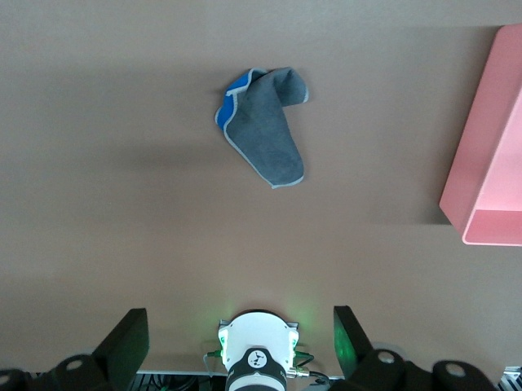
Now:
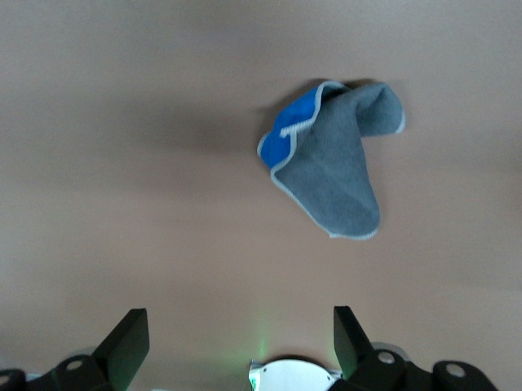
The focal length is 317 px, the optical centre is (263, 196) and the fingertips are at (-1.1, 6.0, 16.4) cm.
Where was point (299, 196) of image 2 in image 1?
[246, 152]
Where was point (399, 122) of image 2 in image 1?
[304, 94]
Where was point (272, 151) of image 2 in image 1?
[223, 113]
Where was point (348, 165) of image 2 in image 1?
[274, 122]
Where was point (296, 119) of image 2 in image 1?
[236, 87]
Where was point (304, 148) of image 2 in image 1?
[243, 108]
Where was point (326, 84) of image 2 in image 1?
[255, 69]
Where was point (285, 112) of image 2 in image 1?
[230, 87]
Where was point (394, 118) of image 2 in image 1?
[301, 91]
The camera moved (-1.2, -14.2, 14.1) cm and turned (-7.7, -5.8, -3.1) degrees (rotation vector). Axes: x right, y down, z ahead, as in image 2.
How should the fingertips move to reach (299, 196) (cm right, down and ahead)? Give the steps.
Match in image 1: (246, 152)
Lens distortion: small
Corrected for the turn = (246, 152) rotated by (7.7, 5.8, 3.1) degrees = (282, 107)
Shift in y = 107 − 196 = -89 px
Pixels from centre = 107 − 196 = -89 px
Depth = (focal length × move down − pixels from centre × move ahead) ÷ shift = (317 × (-14.2) − (-89) × 14.1) ÷ (-89) = (-4501.4 − (-1254.9)) ÷ (-89) = -3246.5 ÷ (-89) = 36.5 cm
Right of the camera = (x − centre x) × depth ÷ focal length = (299 − 263) × 36.5 ÷ 317 = 4.1 cm
Down from the camera = (y − centre y) × depth ÷ focal length = (196 − 196) × 36.5 ÷ 317 = 0.0 cm
From the fingertips = (right, down, depth) − fingertips = (4.1, 0.0, 36.5) − (-1.1, 6.0, 16.4) = (5.2, -6.0, 20.1) cm
Between the fingers? no
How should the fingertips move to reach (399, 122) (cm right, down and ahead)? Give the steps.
Match in image 1: (304, 94)
Lens distortion: small
Corrected for the turn = (304, 94) rotated by (7.7, 5.8, 3.1) degrees = (348, 45)
Shift in y = 45 − 122 = -77 px
Pixels from centre = 45 − 196 = -151 px
Depth = (focal length × move down − pixels from centre × move ahead) ÷ shift = (317 × (-14.2) − (-151) × 14.1) ÷ (-77) = (-4501.4 − (-2129.1)) ÷ (-77) = -2372.3 ÷ (-77) = 30.8 cm
Right of the camera ≈ 13.4 cm
Down from the camera ≈ -7.3 cm
From the fingertips = (right, down, depth) − fingertips = (13.4, -7.3, 30.8) − (-1.1, 6.0, 16.4) = (14.5, -13.3, 14.4) cm
Between the fingers? no
